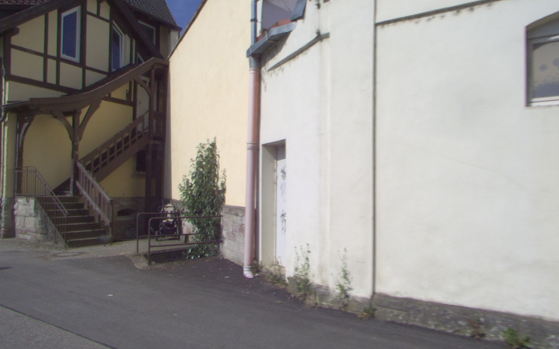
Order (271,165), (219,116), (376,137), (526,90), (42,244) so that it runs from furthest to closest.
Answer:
1. (42,244)
2. (219,116)
3. (271,165)
4. (376,137)
5. (526,90)

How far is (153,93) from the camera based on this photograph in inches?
566

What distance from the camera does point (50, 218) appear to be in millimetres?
10542

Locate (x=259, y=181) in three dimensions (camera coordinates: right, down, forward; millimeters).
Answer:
(-341, 110, 6694)

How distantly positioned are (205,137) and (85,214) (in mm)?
4609

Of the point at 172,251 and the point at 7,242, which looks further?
the point at 7,242

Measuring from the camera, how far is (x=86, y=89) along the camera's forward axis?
13.2 m

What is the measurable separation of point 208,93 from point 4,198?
6.97m

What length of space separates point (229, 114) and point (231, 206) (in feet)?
6.28

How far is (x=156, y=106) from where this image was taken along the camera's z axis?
15850 millimetres

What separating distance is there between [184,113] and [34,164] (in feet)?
15.7

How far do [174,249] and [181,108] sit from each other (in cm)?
518

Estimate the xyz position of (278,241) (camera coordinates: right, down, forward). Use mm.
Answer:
(-18, 1111, 6612)

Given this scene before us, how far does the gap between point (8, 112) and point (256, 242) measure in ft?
30.6

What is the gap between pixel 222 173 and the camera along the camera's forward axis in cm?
870

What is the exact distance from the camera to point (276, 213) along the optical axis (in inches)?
264

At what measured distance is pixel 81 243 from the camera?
10303 mm

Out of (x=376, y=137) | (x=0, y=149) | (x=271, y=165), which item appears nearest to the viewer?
(x=376, y=137)

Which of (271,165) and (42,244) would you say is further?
(42,244)

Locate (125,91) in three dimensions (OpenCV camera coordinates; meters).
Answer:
(-5.73, -2.97, 14.77)

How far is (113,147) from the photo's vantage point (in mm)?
14310

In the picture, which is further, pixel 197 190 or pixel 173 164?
pixel 173 164

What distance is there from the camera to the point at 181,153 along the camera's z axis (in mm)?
12550
